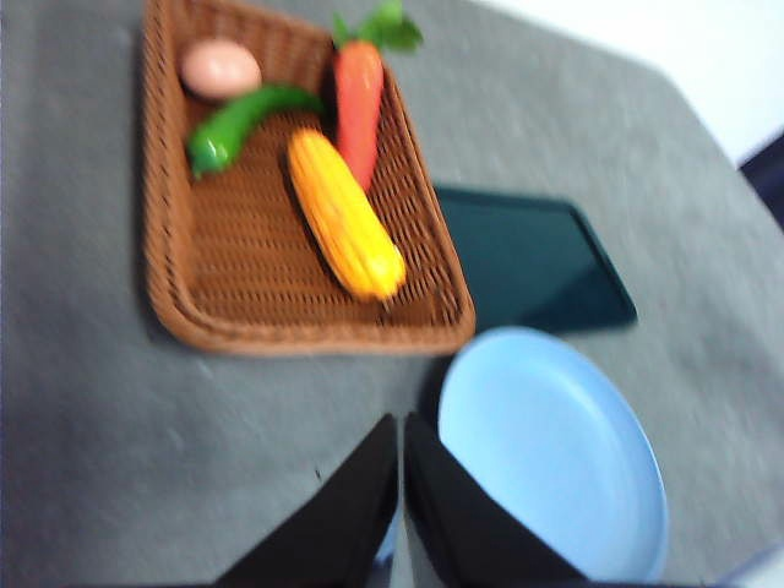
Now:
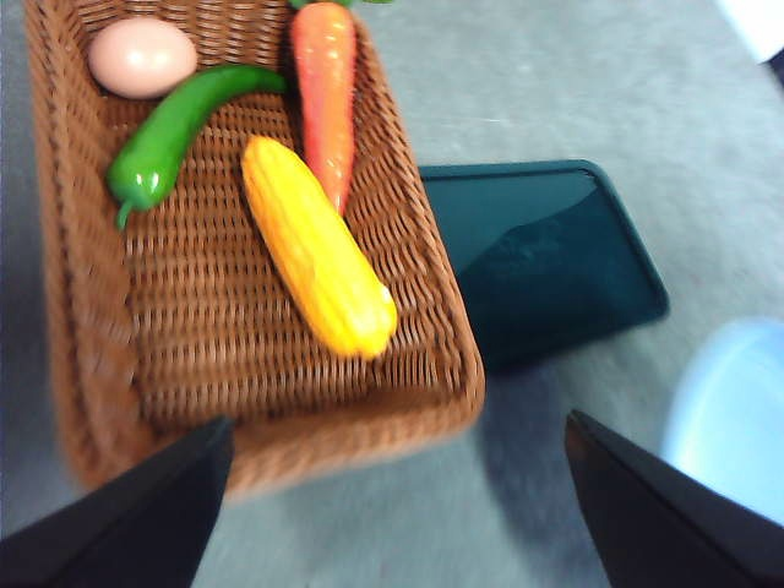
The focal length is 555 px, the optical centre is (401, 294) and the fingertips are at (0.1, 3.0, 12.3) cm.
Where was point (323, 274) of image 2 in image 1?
[348, 225]
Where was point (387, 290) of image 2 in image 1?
[398, 251]
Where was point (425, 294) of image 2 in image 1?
[429, 257]
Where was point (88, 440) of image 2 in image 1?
[173, 288]
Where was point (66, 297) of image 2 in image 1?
[163, 203]
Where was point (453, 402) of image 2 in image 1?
[448, 326]
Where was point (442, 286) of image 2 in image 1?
[444, 251]
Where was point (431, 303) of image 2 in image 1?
[434, 263]
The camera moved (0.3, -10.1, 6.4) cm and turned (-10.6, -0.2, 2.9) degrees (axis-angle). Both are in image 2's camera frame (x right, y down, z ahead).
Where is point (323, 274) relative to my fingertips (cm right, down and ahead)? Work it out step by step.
Same point in image 1: (348, 225)
Lens distortion: small
Without the rotation = (348, 225) rotated by (10.6, 0.2, -2.9) degrees = (342, 120)
Shift in y = 120 - 274 = -154 px
Pixels from centre = 120 - 294 = -174 px
Depth = (focal length * move down - pixels from centre * move ahead) / shift = (555 * (-10.1) - (-174) * 6.4) / (-154) = (-5605.5 - (-1113.6)) / (-154) = -4491.9 / (-154) = 29.2 cm
Right of the camera = (x - centre x) * depth / focal length = (323 - 401) * 29.2 / 555 = -4.1 cm
Down from the camera = (y - centre y) * depth / focal length = (274 - 294) * 29.2 / 555 = -1.1 cm
Offset = (right, down, depth) - fingertips = (-4.1, -1.1, 29.2) - (0.1, 3.0, 12.3) = (-4.2, -4.1, 16.9) cm
Between the fingers? no
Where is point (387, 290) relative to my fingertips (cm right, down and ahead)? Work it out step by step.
Same point in image 1: (398, 251)
Lens distortion: small
Without the rotation = (398, 251) rotated by (10.6, 0.2, -2.9) degrees = (395, 145)
Shift in y = 145 - 290 = -145 px
Pixels from centre = 145 - 294 = -149 px
Depth = (focal length * move down - pixels from centre * move ahead) / shift = (555 * (-10.1) - (-149) * 6.4) / (-145) = (-5605.5 - (-953.6)) / (-145) = -4651.9 / (-145) = 32.1 cm
Right of the camera = (x - centre x) * depth / focal length = (387 - 401) * 32.1 / 555 = -0.8 cm
Down from the camera = (y - centre y) * depth / focal length = (290 - 294) * 32.1 / 555 = -0.2 cm
Offset = (right, down, depth) - fingertips = (-0.8, -0.2, 32.1) - (0.1, 3.0, 12.3) = (-0.9, -3.2, 19.8) cm
Between the fingers? no
